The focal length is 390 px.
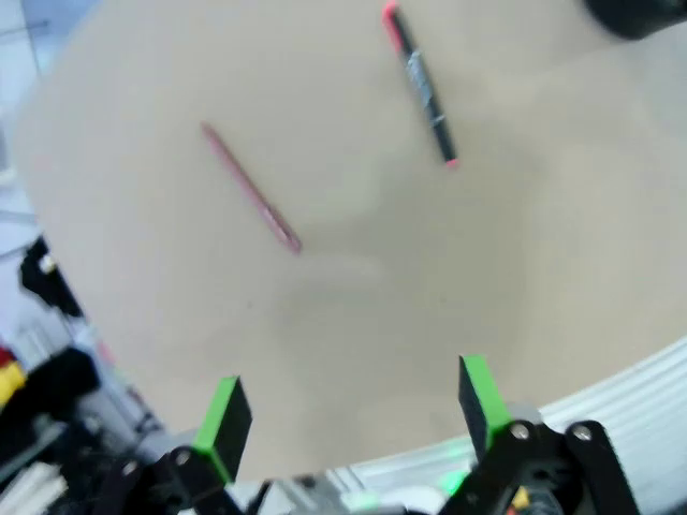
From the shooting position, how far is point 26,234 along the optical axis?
1745 millimetres

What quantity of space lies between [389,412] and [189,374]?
0.231 meters

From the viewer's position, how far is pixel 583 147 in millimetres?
259

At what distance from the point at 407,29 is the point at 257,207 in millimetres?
194

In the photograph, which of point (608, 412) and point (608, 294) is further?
point (608, 412)

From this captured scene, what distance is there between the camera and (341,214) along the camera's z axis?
319 mm

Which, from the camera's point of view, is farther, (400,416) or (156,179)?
(400,416)

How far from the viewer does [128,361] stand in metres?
0.438

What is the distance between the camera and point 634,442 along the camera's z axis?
479mm

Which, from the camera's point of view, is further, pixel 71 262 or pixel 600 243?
pixel 71 262

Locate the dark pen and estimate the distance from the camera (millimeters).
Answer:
[422,86], 265 millimeters

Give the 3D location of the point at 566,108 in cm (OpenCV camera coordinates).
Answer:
(17.2, -12.3, 25.3)

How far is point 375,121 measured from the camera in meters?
0.289

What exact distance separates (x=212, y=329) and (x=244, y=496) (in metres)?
1.593

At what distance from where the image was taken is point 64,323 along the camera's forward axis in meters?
1.859

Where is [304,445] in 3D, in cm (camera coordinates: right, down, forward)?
(-4.7, 20.8, 41.8)

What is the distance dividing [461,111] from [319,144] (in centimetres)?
11.5

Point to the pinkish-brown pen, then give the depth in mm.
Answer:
(252,188), 323 mm

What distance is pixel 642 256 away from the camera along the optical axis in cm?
27.2
